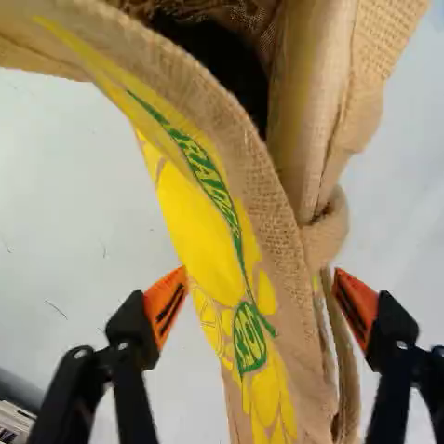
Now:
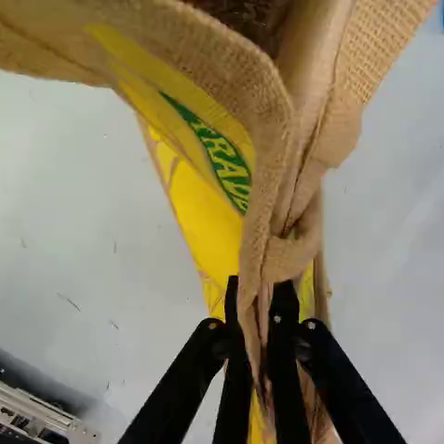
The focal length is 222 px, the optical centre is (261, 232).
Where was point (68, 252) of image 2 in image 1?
[54, 258]
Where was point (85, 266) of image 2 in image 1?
[72, 272]
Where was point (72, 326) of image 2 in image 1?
[59, 335]
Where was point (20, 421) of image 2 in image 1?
[7, 435]
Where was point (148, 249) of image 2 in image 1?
[139, 254]
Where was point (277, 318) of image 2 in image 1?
moved
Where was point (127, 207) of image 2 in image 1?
[117, 209]
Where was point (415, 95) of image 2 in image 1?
[420, 92]
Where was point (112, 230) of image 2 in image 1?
[101, 234]
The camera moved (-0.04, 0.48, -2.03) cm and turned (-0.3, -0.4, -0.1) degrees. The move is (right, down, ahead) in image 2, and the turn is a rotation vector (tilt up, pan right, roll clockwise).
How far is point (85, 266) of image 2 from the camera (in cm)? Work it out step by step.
Same point in image 1: (72, 272)
Lens distortion: small
Corrected for the turn = (72, 272) rotated by (0.3, 0.4, 0.1) degrees = (75, 270)
Parallax in x = 75 - 85 = -10 px
Pixels from centre = 75 - 261 = -186 px
Depth = (focal length · move right - pixels from centre · move ahead) / parallax = (222 · (-0.04) - (-186) · (-2.03)) / (-10) = (-8.88 - 377.58) / (-10) = -386.46 / (-10) = 38.6 cm
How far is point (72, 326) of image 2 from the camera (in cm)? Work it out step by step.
Same point in image 1: (59, 335)
Lens distortion: small
Corrected for the turn = (59, 335) rotated by (0.3, 0.4, 0.1) degrees = (62, 333)
Parallax in x = 62 - 72 = -10 px
Pixels from centre = 62 - 261 = -199 px
Depth = (focal length · move right - pixels from centre · move ahead) / parallax = (222 · (-0.04) - (-199) · (-2.03)) / (-10) = (-8.88 - 403.97) / (-10) = -412.85 / (-10) = 41.3 cm
